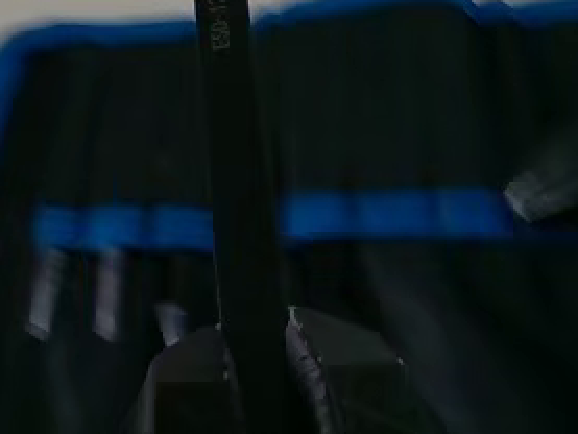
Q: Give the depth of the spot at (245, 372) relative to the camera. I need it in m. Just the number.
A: 0.083
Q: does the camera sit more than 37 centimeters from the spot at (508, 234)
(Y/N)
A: N
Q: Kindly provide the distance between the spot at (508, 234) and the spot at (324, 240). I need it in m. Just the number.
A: 0.042
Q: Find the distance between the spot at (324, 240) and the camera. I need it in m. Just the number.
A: 0.199
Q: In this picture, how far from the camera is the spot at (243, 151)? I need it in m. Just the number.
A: 0.107
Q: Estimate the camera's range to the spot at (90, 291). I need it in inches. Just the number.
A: 7.7
